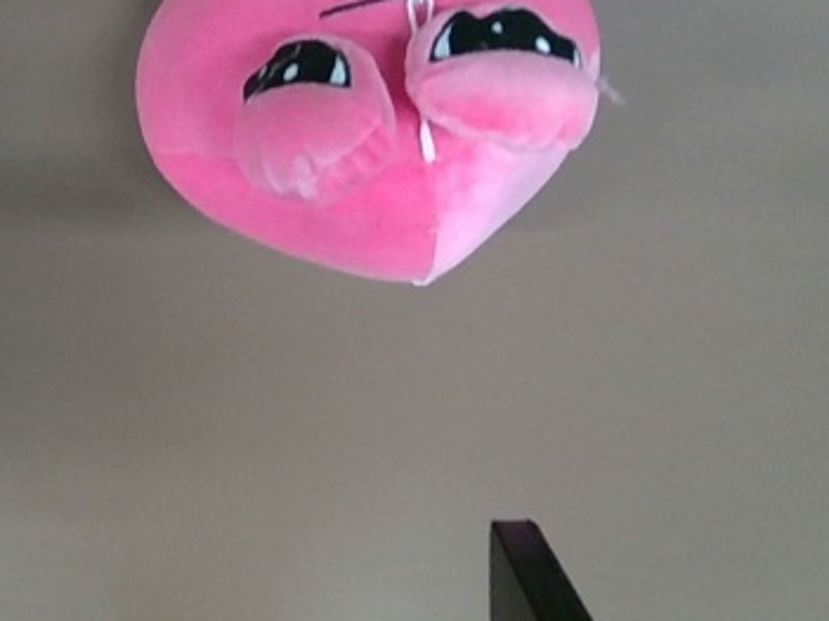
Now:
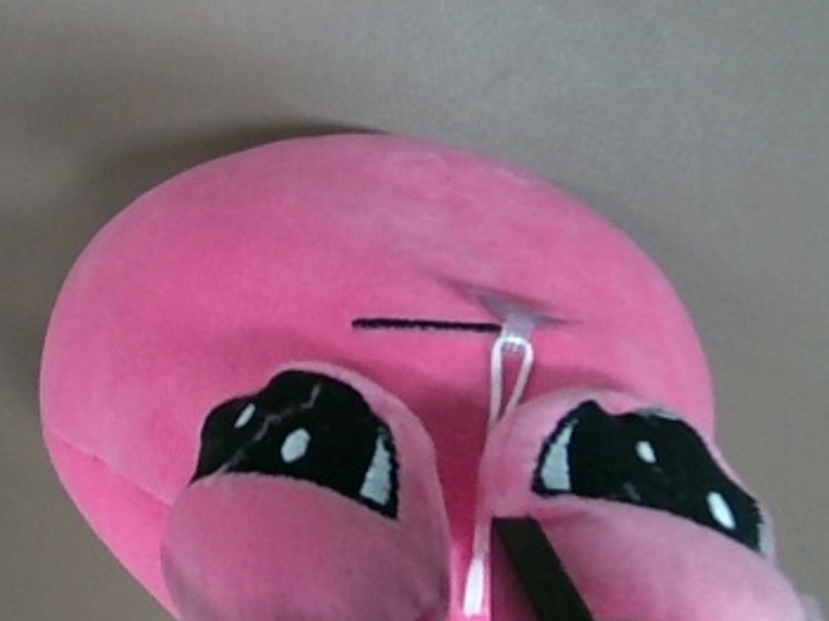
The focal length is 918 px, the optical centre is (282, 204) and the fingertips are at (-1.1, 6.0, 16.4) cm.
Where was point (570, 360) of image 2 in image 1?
out of view
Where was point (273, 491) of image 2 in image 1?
[282, 93]
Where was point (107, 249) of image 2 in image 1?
[158, 26]
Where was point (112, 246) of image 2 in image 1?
[161, 24]
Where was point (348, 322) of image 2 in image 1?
[317, 15]
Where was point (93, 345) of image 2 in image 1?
[167, 86]
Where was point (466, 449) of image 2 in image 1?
[397, 60]
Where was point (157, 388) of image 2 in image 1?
[213, 91]
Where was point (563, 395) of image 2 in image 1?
[448, 13]
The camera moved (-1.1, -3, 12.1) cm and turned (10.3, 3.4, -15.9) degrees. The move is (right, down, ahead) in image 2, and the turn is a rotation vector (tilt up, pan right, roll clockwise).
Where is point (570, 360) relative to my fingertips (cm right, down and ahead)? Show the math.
Match in image 1: out of view, so can't triangulate
Estimated depth ≈ 19.4 cm
Right of the camera = (x − centre x) × depth ÷ focal length = (570 − 282) × 19.4 ÷ 918 = 6.1 cm
Down from the camera = (y − centre y) × depth ÷ focal length = (360 − 204) × 19.4 ÷ 918 = 3.3 cm
Offset = (right, down, depth) − fingertips = (6.1, 3.3, 19.4) − (-1.1, 6.0, 16.4) = (7.2, -2.7, 3.0) cm
Between the fingers? no
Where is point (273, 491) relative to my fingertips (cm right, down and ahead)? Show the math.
Match in image 1: (282, 93)
Lens distortion: small
Corrected for the turn = (282, 93) rotated by (-10.3, -3.4, 15.9) degrees = (236, 253)
Parallax in y = 253 − 491 = -238 px
Pixels from centre = 253 − 204 = 49 px
Depth = (focal length × move down − pixels from centre × move ahead) ÷ parallax = (918 × (-3) − 49 × 12.1) ÷ (-238) = (-2754 − 592.9) ÷ (-238) = -3346.9 ÷ (-238) = 14.1 cm
Right of the camera = (x − centre x) × depth ÷ focal length = (273 − 282) × 14.1 ÷ 918 = -0.1 cm
Down from the camera = (y − centre y) × depth ÷ focal length = (491 − 204) × 14.1 ÷ 918 = 4.4 cm
Offset = (right, down, depth) − fingertips = (-0.1, 4.4, 14.1) − (-1.1, 6.0, 16.4) = (1.0, -1.6, -2.3) cm
Between the fingers? no
